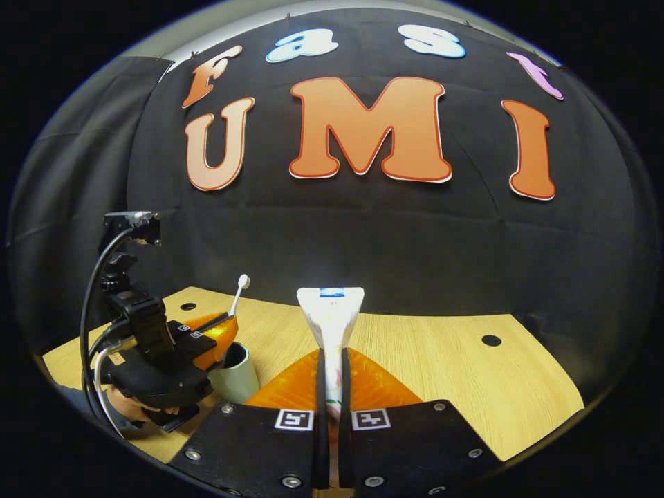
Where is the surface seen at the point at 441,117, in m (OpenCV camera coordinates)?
(0.219, -0.315, 0.362)

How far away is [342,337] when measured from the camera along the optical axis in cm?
13.3

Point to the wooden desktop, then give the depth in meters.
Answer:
[438,359], 0.362 meters

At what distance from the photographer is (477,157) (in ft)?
1.218

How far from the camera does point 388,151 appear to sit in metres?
0.418

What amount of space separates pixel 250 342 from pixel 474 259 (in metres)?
0.537

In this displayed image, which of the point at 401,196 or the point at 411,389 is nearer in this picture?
the point at 411,389

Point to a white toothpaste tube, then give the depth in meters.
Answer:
(331, 312), 0.150 meters

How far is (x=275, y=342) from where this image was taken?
442 mm

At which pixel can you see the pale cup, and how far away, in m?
[238, 382], 0.230 m

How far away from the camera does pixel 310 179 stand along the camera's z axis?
1.601ft

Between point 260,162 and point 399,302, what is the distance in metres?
0.516

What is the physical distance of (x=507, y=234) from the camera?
410 millimetres

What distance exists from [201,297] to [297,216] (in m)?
0.450

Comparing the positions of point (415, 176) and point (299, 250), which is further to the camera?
point (299, 250)

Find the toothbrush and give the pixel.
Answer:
[242, 285]

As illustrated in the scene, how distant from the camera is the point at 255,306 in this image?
623mm

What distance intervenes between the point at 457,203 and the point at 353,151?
24.4 cm

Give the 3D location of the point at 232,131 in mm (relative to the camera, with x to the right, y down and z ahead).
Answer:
(-269, -367, 507)

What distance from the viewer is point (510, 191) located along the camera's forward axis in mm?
374

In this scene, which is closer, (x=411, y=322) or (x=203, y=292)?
(x=411, y=322)
